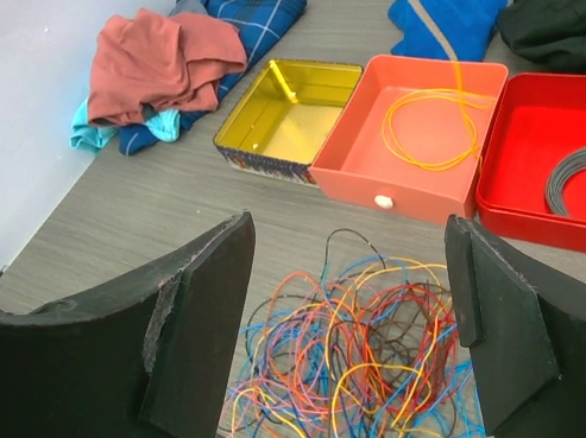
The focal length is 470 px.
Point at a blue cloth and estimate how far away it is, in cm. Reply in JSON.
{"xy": [453, 7], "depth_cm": 65.9}
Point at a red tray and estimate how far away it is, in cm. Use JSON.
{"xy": [569, 229], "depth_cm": 42.9}
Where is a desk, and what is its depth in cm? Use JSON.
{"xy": [155, 209], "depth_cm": 66.4}
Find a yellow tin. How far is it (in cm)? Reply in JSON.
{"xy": [254, 156], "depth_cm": 59.2}
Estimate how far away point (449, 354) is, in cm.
43.6
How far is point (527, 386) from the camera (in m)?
0.085
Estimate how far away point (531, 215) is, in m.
0.436
